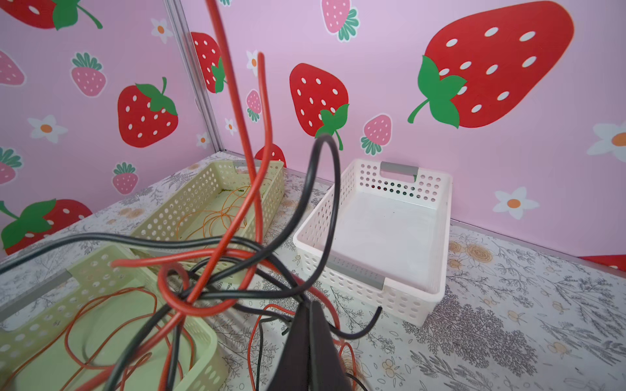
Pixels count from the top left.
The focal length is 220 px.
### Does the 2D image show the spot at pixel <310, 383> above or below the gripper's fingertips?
In the 2D image, the spot at pixel <310, 383> is below the gripper's fingertips.

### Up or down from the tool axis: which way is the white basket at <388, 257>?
Shift down.

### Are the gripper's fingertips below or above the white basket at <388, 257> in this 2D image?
In the 2D image, the gripper's fingertips are below the white basket at <388, 257>.

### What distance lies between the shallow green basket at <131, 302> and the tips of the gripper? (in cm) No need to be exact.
Something like 42 cm.

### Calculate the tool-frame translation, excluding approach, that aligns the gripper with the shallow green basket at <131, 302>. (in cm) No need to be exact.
Go 29 cm left and 23 cm down.

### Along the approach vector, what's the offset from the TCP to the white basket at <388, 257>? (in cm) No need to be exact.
24 cm.

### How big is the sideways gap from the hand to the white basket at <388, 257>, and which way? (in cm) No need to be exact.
Looks like 15 cm right.

